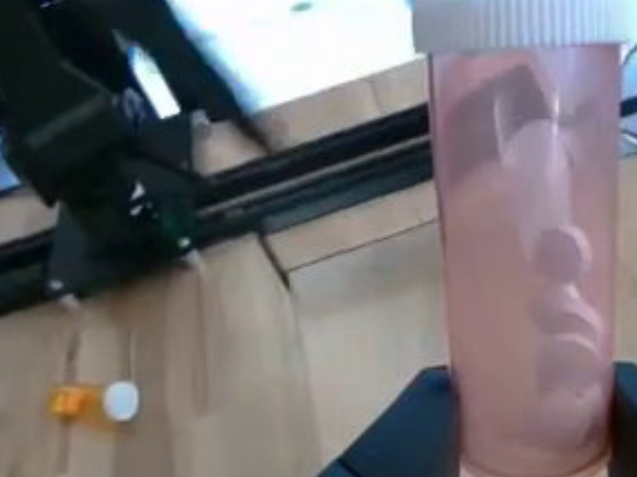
The photo places the pink bottle at (523, 249) at a depth of 3.5 inches.
The photo places point (355, 1) at a depth of 110.0 inches.
The photo places point (588, 386) at a depth of 3.6 inches.
The photo places point (362, 258) at a depth of 14.1 inches.
The photo places point (431, 296) at a depth of 12.8 inches.
The photo places point (57, 148) at a depth of 22.1 inches.
